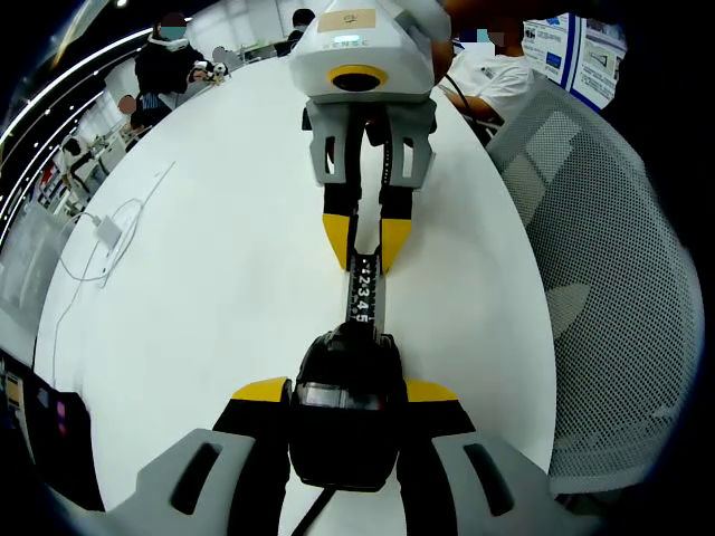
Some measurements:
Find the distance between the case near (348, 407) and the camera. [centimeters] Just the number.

7.1

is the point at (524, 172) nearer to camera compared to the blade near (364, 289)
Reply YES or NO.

NO

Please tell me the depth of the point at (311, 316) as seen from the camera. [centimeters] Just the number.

18.6

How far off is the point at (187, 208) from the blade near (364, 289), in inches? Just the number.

11.2

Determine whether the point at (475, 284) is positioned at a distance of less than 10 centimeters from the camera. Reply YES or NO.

NO

